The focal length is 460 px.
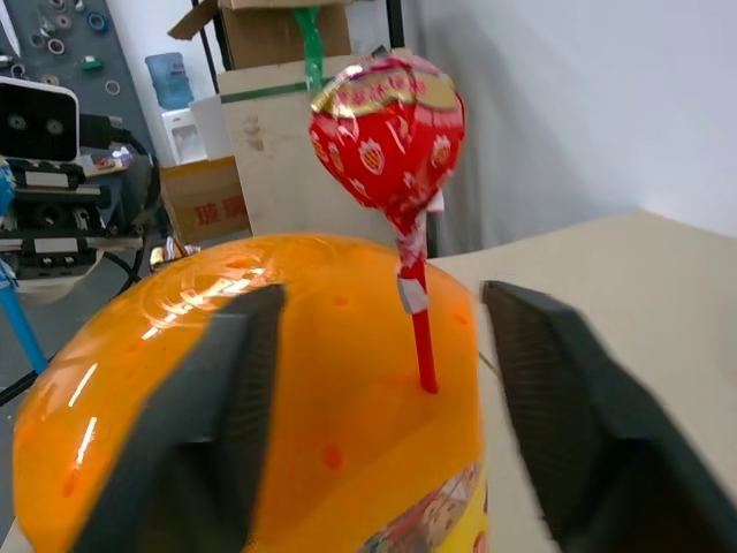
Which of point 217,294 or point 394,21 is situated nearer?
point 217,294

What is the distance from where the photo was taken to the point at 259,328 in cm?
8.0

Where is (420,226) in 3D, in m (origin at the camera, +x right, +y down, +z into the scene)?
(0.012, -0.011, 0.097)

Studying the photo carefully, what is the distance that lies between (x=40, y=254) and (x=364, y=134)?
0.708 feet

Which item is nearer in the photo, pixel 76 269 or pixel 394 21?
pixel 76 269

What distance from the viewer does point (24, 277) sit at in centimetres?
22.9

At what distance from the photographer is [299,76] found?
0.89 m

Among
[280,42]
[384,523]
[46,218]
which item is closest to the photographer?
[384,523]

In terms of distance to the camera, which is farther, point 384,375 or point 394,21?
point 394,21

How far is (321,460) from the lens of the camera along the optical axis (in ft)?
0.35

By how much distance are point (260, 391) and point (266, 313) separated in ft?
0.05

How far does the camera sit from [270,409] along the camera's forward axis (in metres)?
0.08

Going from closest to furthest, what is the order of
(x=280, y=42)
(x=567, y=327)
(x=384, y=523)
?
(x=567, y=327), (x=384, y=523), (x=280, y=42)

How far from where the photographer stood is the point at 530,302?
0.09 m

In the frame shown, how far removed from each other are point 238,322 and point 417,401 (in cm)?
5.7

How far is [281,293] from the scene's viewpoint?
0.327ft

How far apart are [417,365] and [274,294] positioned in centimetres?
4.5

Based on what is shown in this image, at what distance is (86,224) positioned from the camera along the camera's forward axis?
247 mm

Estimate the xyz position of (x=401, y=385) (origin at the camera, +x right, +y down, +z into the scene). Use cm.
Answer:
(1.0, 2.8, 11.7)

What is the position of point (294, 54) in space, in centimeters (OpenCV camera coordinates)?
(-13.4, -43.6, 89.0)

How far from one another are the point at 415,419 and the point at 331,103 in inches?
3.06

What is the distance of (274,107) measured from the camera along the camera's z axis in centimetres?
89.5
